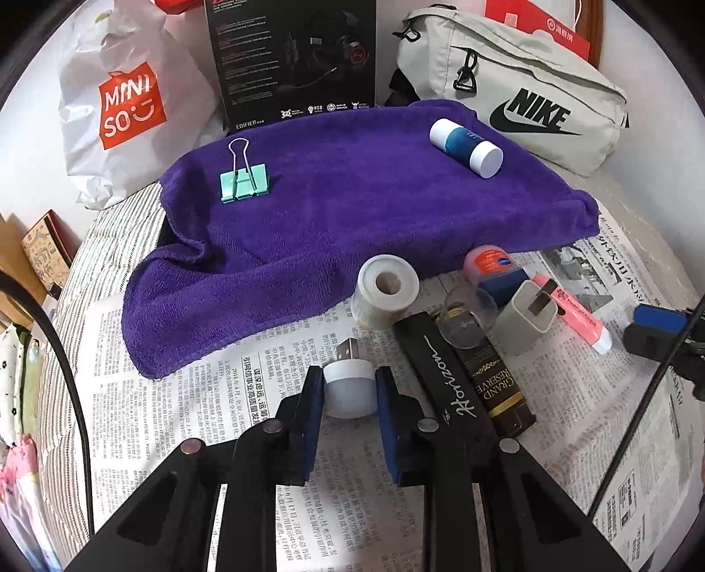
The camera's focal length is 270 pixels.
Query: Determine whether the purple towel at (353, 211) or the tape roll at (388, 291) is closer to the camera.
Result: tape roll
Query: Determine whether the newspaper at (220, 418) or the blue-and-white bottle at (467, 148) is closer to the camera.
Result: newspaper
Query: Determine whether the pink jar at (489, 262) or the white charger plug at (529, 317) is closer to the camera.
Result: white charger plug
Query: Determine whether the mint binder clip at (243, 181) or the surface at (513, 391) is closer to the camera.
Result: surface at (513, 391)
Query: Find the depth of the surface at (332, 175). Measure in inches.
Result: 8.5
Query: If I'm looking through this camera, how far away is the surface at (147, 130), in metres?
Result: 0.188
